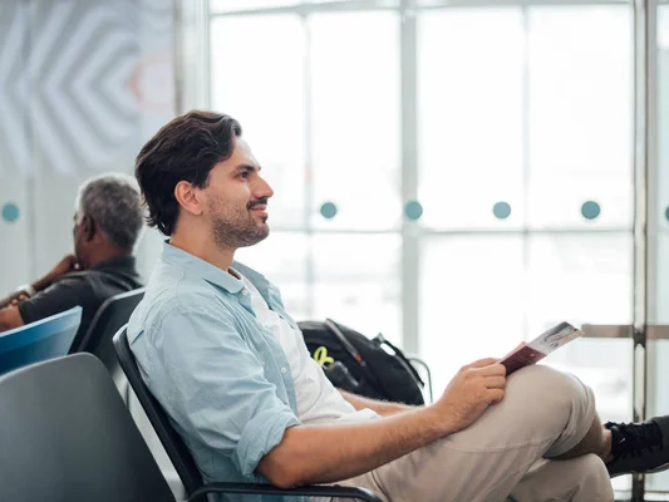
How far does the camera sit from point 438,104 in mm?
3223

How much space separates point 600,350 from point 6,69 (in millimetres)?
2514

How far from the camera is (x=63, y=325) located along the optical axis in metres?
2.01

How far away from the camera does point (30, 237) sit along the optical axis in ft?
11.2

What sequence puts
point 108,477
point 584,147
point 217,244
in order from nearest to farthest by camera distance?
point 108,477
point 217,244
point 584,147

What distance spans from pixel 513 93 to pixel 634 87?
419 mm

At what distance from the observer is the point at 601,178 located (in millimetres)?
3167

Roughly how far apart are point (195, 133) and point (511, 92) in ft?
5.55

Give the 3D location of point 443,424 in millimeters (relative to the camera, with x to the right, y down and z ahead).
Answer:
(197, 313, 1566)

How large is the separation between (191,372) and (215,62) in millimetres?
2013

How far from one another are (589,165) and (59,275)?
190cm

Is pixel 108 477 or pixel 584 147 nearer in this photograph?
pixel 108 477

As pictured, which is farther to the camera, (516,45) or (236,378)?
(516,45)

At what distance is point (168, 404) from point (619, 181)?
213cm

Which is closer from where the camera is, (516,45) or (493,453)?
(493,453)

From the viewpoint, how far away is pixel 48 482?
48.2 inches

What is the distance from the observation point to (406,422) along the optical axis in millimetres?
1558

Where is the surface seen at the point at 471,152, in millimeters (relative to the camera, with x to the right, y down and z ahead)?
(509, -366, 3236)

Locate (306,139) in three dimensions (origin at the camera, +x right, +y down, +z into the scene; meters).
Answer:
(-0.11, -0.42, 3.31)

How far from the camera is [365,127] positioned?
3273 mm

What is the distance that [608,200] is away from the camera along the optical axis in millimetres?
3171

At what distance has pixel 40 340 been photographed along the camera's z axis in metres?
1.91

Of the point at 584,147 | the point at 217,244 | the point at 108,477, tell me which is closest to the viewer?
the point at 108,477
